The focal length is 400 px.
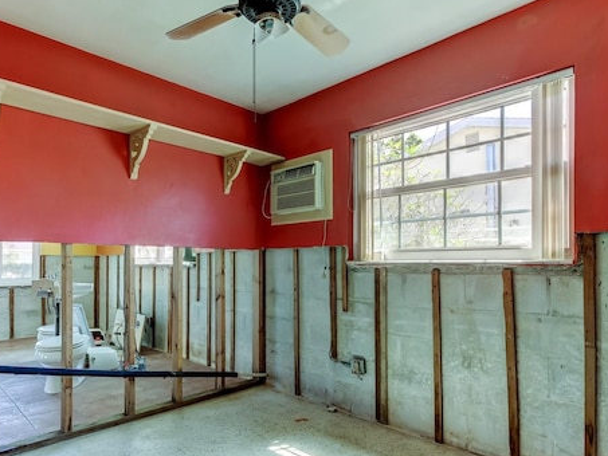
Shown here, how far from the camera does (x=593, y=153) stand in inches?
91.4

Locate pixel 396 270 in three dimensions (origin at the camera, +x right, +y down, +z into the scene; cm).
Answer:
(67, 32, 305)

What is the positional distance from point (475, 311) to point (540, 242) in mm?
567

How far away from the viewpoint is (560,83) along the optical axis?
248 cm

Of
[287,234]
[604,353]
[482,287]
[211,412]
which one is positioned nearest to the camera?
[604,353]

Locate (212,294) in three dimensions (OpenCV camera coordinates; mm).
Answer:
(-1033, 749, 4395)

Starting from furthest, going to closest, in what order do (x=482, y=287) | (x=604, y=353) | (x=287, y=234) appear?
(x=287, y=234) → (x=482, y=287) → (x=604, y=353)

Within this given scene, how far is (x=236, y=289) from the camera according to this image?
13.9ft

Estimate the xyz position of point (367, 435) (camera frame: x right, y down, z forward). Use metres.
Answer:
(0.44, 1.50, 2.87)

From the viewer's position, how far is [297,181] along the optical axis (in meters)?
3.65

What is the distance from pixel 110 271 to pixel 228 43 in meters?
4.61

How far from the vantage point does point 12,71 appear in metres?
2.46

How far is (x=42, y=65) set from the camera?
260 cm

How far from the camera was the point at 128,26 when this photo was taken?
101 inches

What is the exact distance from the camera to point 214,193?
3.63m

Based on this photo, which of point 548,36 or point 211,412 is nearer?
point 548,36

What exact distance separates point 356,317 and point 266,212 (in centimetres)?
140

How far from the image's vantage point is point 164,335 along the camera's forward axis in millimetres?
5113

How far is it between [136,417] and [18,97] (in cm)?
240

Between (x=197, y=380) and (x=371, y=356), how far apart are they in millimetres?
1917

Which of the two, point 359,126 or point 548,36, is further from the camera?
point 359,126

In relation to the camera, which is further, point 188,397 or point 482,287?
point 188,397

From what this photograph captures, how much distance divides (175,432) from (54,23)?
9.42ft
